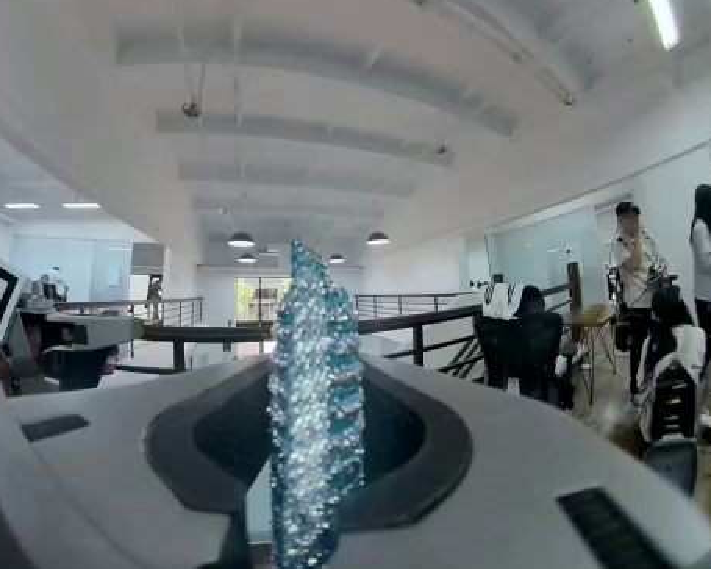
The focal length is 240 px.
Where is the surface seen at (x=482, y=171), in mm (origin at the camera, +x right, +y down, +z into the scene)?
(2499, -2039, 4015)

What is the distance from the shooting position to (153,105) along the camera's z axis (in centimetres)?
190.7

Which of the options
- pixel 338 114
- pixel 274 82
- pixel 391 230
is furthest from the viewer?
pixel 391 230

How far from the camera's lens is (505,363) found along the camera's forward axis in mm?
1359

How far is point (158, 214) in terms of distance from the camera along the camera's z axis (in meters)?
3.473

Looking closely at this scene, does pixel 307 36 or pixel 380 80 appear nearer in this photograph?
pixel 307 36

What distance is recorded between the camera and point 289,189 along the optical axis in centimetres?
482.3

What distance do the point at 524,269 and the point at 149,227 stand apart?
7.650 m

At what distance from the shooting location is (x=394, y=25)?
1528 mm

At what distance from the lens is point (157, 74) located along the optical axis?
140.6 centimetres

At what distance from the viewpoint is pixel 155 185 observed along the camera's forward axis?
3.126m

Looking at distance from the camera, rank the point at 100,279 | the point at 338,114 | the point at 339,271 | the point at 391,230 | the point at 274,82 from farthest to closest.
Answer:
the point at 339,271 > the point at 391,230 > the point at 100,279 > the point at 338,114 > the point at 274,82

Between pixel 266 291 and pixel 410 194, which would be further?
pixel 266 291

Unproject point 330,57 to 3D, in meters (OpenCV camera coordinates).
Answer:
(-0.178, -2.527, 1.892)

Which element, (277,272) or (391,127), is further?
(277,272)

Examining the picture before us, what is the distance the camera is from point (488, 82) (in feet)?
7.506

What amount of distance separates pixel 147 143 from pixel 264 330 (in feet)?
12.862

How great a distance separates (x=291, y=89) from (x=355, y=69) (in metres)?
0.880

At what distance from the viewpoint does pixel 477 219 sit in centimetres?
431.8

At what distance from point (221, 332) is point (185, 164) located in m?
4.138

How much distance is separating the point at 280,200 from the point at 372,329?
15.687ft

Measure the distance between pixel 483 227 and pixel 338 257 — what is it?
457.9 cm

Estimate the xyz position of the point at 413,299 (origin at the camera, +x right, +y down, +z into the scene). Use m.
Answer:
(1.532, 0.408, 6.389)
